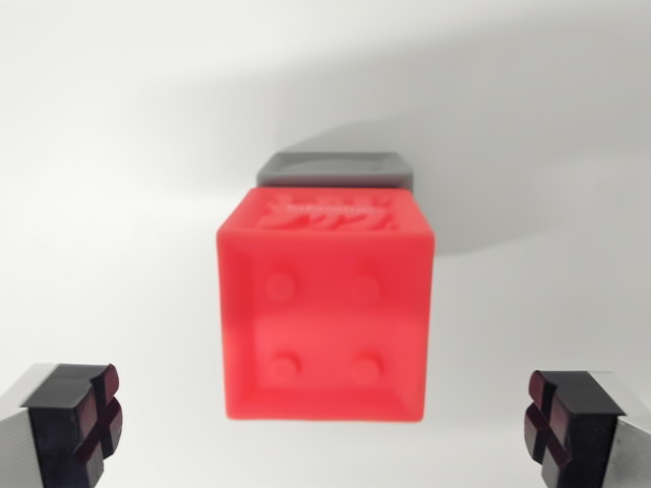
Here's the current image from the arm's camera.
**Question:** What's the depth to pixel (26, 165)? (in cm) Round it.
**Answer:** 23 centimetres.

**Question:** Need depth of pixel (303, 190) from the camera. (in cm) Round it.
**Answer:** 17 centimetres.

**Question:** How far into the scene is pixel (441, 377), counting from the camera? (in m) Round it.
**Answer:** 0.26 metres.

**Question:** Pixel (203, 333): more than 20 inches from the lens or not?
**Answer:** No.

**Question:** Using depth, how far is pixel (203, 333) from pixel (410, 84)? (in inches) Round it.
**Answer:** 6 inches.

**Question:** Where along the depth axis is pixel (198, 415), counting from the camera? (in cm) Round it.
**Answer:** 26 centimetres.

